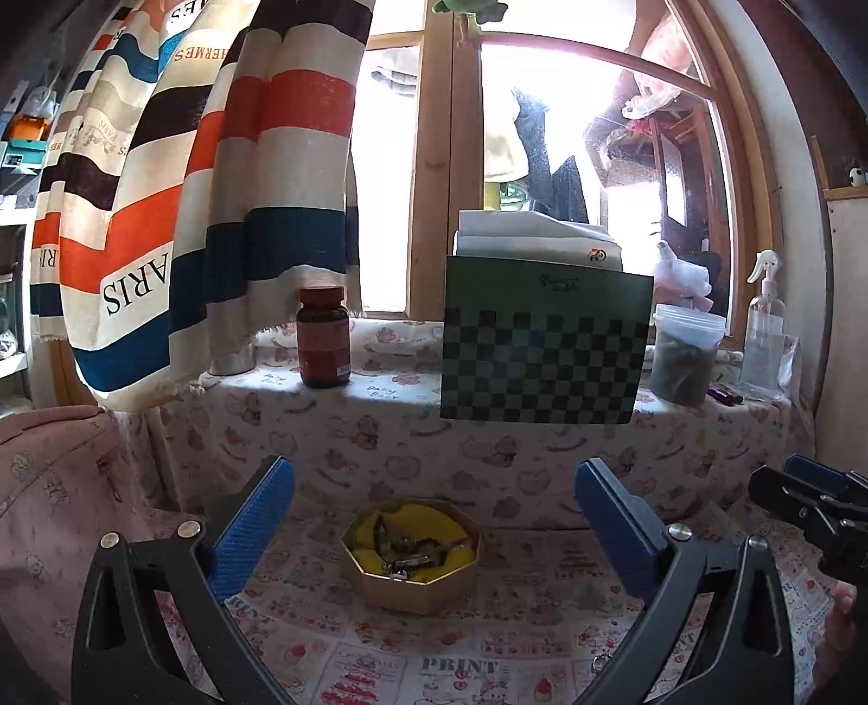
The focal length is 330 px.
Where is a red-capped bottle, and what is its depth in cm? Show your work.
Pixel: (324, 339)
Opposite edges: (320, 285), (326, 388)
Size in the image = √((326 - 320)² + (388 - 285)²) = 103 px
True size ≈ 10.4 cm
Distance = focal length · true size / size in the image = 330 · 10.4 / 103 = 33.3 cm
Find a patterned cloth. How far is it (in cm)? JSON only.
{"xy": [489, 640], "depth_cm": 18.4}
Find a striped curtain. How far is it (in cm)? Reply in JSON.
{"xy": [217, 179], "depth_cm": 20.4}
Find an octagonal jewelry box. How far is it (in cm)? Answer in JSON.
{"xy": [413, 564], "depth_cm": 23.2}
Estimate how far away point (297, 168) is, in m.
0.239
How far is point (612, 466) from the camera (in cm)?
29.6
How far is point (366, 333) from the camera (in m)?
0.409
